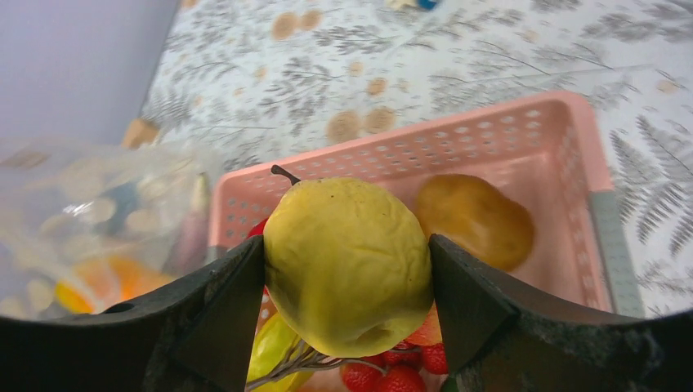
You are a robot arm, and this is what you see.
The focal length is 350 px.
nearer to lens (the surface at 538,44 / the surface at 125,314): the surface at 125,314
the surface at 667,242 depth from viewpoint: 234 millimetres
depth to the surface at 19,105: 500 millimetres
